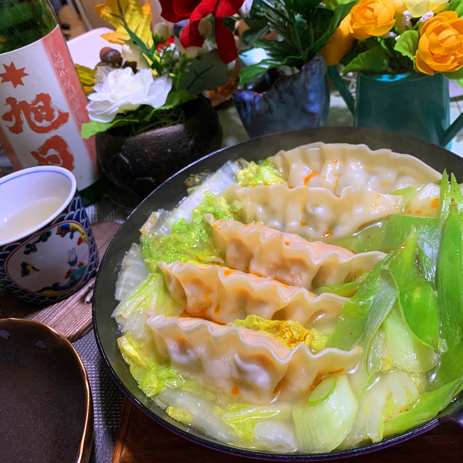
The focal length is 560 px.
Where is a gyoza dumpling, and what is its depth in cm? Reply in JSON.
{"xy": [243, 359], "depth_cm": 31.8}
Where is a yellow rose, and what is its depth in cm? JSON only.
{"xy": [338, 43], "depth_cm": 41.3}
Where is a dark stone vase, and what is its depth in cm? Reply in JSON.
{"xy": [156, 153], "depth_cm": 41.9}
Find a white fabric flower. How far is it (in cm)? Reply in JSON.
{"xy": [127, 93], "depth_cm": 41.6}
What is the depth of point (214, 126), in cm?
44.5
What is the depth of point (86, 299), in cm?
40.4
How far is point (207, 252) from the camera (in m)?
0.40
